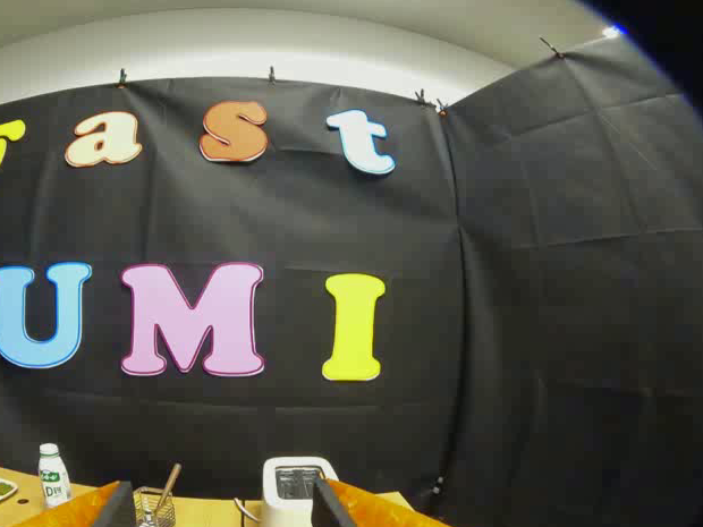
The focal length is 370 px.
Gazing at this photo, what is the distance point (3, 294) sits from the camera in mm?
636

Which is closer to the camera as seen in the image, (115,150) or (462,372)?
(115,150)

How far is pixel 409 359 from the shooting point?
1017mm

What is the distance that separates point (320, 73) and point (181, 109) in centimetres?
56.4

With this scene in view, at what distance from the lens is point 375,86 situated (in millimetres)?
1286

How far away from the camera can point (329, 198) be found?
1039mm

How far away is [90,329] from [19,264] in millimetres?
303

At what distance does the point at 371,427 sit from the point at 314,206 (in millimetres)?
718

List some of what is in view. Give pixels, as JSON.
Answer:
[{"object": "small wire-mesh holder", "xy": [153, 519]}]

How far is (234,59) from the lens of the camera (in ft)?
3.819

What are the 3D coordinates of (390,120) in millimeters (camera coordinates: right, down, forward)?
(175, -565, 1206)

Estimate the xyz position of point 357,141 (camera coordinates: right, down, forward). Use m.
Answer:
(0.047, -0.443, 1.125)

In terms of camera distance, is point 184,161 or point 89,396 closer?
point 89,396

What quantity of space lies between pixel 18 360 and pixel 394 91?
164.0 centimetres

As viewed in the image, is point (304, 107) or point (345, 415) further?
point (304, 107)

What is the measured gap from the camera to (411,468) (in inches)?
37.78

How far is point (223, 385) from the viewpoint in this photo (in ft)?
2.731

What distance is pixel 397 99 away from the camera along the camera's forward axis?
1.260m
